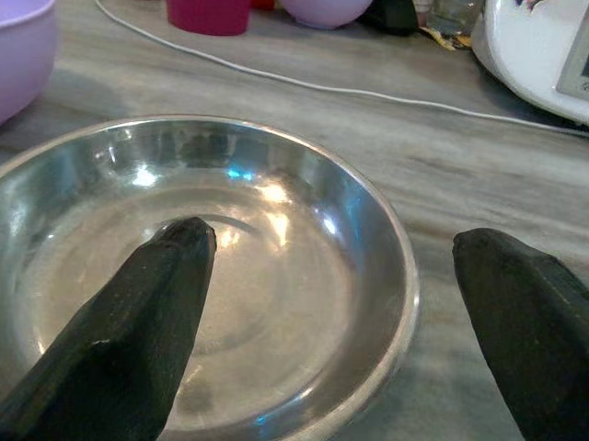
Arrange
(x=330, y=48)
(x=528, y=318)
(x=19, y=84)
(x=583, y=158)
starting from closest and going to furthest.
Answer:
(x=528, y=318) → (x=19, y=84) → (x=583, y=158) → (x=330, y=48)

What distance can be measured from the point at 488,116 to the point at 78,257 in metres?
0.343

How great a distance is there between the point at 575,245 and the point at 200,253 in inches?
8.94

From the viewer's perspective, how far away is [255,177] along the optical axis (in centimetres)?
18.8

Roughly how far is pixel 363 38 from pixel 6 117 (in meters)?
0.397

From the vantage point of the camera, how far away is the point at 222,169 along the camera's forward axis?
0.190 metres

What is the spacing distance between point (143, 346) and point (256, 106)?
243 millimetres

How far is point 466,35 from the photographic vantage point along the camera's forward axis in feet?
1.792

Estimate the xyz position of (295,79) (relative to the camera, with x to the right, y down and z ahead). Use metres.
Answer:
(0.001, -0.121, 0.332)

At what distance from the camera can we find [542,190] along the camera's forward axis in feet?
0.846

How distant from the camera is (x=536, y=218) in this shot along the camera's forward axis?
0.758 feet

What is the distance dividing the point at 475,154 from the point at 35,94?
291 mm

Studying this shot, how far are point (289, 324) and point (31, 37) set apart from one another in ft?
0.572

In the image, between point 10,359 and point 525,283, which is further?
point 10,359

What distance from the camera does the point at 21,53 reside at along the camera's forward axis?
0.169 meters

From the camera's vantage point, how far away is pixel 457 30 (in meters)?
0.542

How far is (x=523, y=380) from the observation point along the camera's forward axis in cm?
7.1

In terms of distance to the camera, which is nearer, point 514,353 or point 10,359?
point 514,353

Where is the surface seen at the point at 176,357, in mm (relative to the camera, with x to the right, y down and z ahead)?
(-24, 29, 74)

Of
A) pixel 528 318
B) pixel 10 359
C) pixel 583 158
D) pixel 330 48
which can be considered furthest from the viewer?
pixel 330 48

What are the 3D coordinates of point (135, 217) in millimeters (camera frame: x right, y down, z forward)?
(-74, 1, 172)

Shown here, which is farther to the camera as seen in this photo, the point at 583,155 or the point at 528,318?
the point at 583,155

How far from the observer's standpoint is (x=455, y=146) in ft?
0.941
